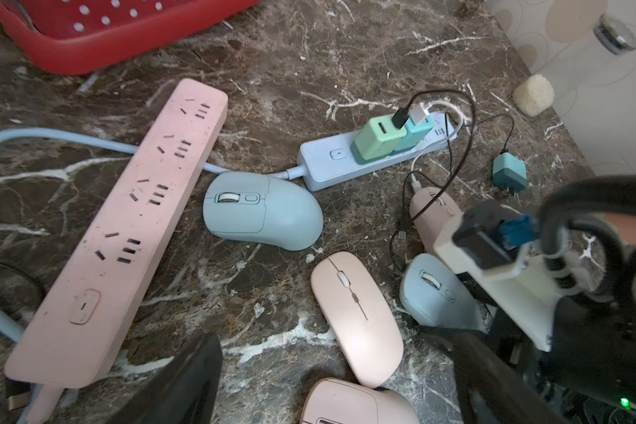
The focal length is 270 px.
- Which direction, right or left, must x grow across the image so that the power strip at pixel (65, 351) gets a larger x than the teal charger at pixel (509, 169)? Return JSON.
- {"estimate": "left"}
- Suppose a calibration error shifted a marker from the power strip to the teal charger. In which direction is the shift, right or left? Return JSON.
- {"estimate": "right"}
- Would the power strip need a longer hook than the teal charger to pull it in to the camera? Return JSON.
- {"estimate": "no"}
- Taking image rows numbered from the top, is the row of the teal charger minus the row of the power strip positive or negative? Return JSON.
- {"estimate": "negative"}
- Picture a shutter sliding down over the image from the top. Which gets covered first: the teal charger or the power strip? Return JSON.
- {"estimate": "the teal charger"}
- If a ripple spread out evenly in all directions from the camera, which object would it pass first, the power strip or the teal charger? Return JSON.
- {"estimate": "the power strip"}
